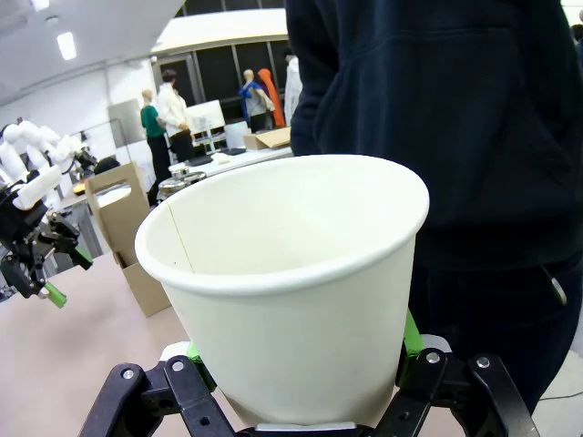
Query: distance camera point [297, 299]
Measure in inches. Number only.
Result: 2.6
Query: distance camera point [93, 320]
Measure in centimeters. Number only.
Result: 49.2
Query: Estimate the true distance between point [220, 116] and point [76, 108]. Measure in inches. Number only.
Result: 111.6
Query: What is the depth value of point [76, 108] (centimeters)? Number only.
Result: 491.9
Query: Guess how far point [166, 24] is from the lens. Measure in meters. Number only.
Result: 4.019
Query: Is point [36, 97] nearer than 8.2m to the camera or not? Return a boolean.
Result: True
